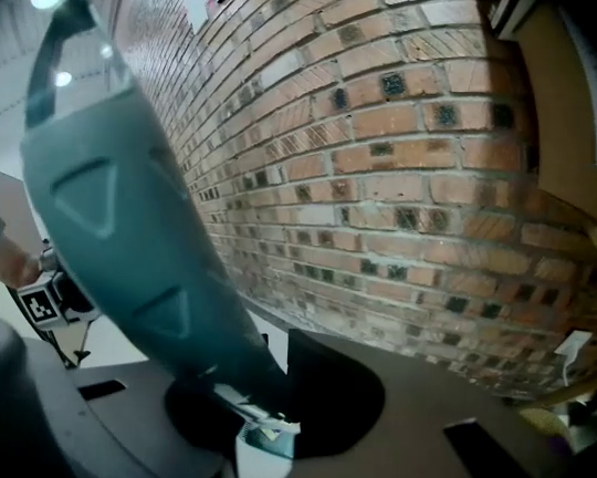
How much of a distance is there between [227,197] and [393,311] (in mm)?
679

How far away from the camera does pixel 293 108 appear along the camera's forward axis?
1.058ft

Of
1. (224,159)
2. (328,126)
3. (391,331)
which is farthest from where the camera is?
(224,159)

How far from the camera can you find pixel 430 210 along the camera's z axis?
0.872ft

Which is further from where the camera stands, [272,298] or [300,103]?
[272,298]

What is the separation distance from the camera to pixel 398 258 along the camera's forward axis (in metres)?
0.34

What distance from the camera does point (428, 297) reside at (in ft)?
1.06

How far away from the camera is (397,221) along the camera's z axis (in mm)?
312

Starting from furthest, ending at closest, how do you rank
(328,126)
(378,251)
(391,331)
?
(391,331) > (378,251) > (328,126)

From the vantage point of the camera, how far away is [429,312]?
331 millimetres

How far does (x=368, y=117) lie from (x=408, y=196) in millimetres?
157

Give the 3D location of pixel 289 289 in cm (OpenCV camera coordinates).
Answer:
(-3.5, 19.8, 63.6)

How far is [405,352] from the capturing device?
416 mm

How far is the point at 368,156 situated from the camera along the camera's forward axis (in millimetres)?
291

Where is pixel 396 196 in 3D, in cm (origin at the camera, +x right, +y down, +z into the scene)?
(18.4, -8.1, 29.4)

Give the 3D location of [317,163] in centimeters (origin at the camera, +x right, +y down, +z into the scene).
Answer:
(4.5, -16.7, 35.6)

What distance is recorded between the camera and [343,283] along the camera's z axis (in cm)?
46.0

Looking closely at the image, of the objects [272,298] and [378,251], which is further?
[272,298]

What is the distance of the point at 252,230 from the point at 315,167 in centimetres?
35.0

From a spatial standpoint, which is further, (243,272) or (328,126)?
(243,272)

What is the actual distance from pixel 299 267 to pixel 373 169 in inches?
14.20

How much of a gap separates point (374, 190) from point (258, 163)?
0.32 m

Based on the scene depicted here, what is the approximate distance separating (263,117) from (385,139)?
0.29m
